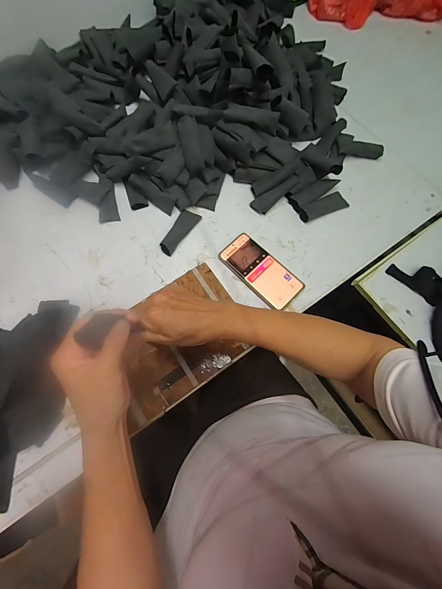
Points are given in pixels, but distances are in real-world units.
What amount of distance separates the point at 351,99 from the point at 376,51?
17.9 centimetres

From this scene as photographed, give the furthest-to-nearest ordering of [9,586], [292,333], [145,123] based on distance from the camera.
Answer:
[9,586] > [145,123] > [292,333]

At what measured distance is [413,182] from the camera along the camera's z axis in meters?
0.56

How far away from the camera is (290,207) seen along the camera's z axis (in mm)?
537

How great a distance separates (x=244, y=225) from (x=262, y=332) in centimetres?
29.1

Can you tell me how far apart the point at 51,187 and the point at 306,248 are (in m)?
0.55

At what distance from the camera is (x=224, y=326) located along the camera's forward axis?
29.5 cm

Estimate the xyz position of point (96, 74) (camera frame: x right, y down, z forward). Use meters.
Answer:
(-0.295, -0.521, 0.580)

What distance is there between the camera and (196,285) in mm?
474

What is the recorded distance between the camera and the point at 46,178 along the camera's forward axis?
21.35 inches

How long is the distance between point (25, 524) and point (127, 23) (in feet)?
4.20

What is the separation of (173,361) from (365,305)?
38.4 centimetres

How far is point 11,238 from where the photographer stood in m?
0.51

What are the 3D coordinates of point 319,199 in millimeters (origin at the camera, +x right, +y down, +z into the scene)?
(206, -199, 534)

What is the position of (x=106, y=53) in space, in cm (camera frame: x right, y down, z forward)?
(-28.3, -59.4, 60.5)

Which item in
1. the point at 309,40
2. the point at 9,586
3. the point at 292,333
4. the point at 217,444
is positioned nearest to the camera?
the point at 292,333

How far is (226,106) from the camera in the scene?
48.9cm

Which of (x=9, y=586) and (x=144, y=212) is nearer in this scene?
(x=144, y=212)

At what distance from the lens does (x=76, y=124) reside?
0.51 metres

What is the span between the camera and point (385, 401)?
265 mm

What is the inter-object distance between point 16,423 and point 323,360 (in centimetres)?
47.0

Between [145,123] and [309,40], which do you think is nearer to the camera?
[145,123]

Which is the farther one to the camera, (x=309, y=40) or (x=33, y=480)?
(x=309, y=40)
